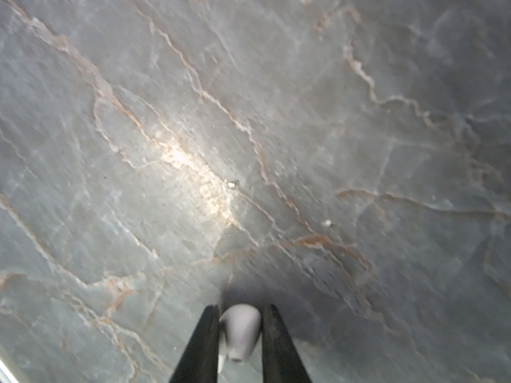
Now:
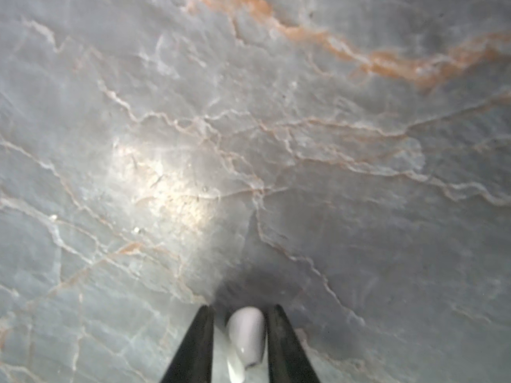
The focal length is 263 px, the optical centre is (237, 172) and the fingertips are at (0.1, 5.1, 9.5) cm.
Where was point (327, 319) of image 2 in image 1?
out of view
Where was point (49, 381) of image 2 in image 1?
[159, 355]
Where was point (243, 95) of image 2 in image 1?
out of view
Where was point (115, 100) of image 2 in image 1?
[358, 73]
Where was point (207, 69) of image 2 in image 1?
[493, 62]
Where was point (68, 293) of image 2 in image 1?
[217, 270]
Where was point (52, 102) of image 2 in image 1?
[277, 58]
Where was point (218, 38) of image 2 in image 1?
out of view
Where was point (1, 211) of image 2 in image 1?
[169, 164]
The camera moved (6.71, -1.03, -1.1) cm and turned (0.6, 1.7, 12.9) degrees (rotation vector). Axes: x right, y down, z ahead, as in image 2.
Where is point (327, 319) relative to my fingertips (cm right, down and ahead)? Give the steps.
In image 1: out of view, so can't triangulate
Depth ≈ 9.3 cm
Right of the camera ≈ 3.2 cm
Down from the camera ≈ 4.9 cm
Offset = (right, down, depth) - fingertips = (3.2, 4.9, 9.3) - (0.1, 5.1, 9.5) = (3.1, -0.2, -0.2) cm
Between the fingers? maybe
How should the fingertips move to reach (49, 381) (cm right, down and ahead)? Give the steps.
In image 1: (159, 355)
Lens distortion: small
With the camera's turn undone = (159, 355) rotated by (-0.6, -1.7, -12.9) degrees = (194, 374)
Shift in x = 194 - 49 = 145 px
Pixels from centre = 194 - 237 = -43 px
Depth = (focal length * move right - pixels from centre * move ahead) / shift = (263 * 6.71 - (-43) * (-1.1)) / 145 = (1764.73 - 47.3) / 145 = 1717.43 / 145 = 11.8 cm
Right of the camera ≈ -8.5 cm
Down from the camera ≈ 8.8 cm
Offset = (right, down, depth) - fingertips = (-8.5, 8.8, 11.8) - (0.1, 5.1, 9.5) = (-8.6, 3.7, 2.3) cm
Between the fingers? no
